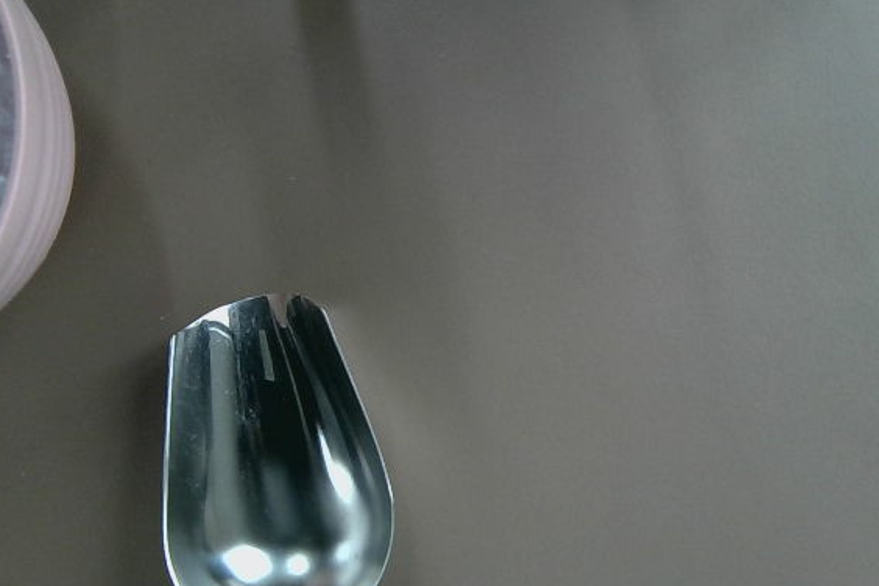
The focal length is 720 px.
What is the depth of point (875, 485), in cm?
33.6
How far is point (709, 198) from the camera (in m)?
0.33
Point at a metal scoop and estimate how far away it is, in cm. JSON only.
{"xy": [278, 505], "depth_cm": 31.7}
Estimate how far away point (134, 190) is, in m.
0.34
